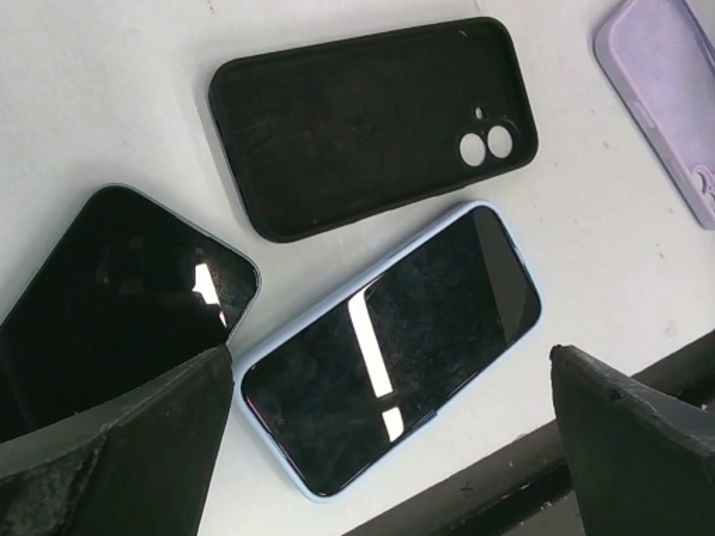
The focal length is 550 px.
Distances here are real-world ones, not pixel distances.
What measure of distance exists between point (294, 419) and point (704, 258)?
0.282m

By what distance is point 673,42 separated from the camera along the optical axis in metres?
0.328

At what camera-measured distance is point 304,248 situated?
0.798 ft

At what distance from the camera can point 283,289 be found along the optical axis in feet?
0.785

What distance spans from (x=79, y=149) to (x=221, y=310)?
7.9cm

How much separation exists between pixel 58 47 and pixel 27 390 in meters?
0.124

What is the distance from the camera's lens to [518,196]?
28.5 cm

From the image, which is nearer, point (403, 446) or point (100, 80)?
point (100, 80)

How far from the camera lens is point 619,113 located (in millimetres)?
313

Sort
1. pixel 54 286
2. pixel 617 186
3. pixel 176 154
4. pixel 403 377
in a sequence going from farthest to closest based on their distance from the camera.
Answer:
1. pixel 617 186
2. pixel 403 377
3. pixel 176 154
4. pixel 54 286

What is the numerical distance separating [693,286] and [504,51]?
194mm

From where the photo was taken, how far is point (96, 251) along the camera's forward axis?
20.5 cm

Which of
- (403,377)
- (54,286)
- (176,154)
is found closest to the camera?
(54,286)

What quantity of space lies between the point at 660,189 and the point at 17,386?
1.121ft

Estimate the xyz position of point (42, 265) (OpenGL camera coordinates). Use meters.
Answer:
(-0.110, 0.001, -0.200)

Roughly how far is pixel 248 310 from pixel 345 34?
13.1cm

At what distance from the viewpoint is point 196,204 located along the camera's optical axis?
0.744 feet

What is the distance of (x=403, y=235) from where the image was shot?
0.261m

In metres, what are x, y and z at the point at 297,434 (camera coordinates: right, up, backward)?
(-0.025, -0.069, -0.229)

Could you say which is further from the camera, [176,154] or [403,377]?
[403,377]

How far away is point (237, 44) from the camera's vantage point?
0.768 ft

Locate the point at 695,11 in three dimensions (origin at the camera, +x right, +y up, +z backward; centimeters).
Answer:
(21.5, 16.3, -33.8)

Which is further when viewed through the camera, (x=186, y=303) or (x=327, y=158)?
(x=327, y=158)
